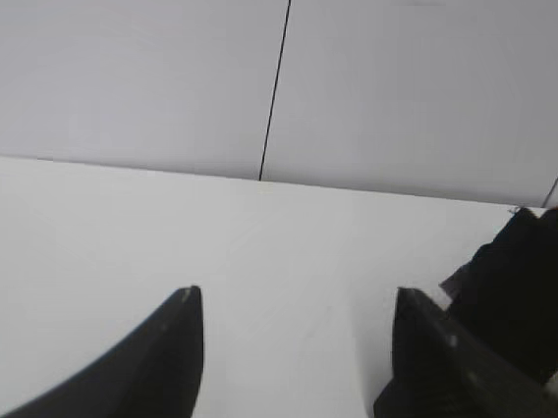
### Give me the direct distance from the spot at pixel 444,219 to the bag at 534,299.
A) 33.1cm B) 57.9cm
A) 33.1cm

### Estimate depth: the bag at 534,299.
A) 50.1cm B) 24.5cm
B) 24.5cm

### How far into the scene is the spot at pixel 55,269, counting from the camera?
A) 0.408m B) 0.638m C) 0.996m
A) 0.408m

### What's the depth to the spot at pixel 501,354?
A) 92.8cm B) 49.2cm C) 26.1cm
C) 26.1cm

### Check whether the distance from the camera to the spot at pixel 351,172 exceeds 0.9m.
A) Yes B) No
B) No

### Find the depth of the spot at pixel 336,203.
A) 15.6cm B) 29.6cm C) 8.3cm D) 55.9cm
D) 55.9cm

